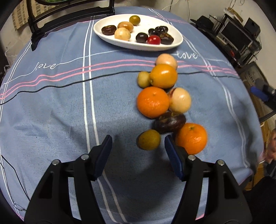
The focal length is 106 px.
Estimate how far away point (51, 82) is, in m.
0.153
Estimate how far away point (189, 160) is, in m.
0.068
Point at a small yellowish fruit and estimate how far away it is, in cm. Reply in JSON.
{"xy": [143, 79], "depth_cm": 16.3}
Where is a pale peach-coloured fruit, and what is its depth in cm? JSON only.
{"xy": [180, 100], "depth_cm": 14.2}
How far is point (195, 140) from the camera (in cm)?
10.9
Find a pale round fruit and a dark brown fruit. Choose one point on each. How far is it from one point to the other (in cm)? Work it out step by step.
Pale round fruit: pixel (166, 61), depth ≈ 18.2 cm
Dark brown fruit: pixel (170, 123), depth ≈ 12.6 cm
Difference in the image plane ≈ 11.1 cm
Depth difference = 18.2 - 12.6 = 5.6 cm
Straight-line distance = √(difference in the image plane² + depth difference²) = √(11.1² + 5.6²) = 12.4 cm
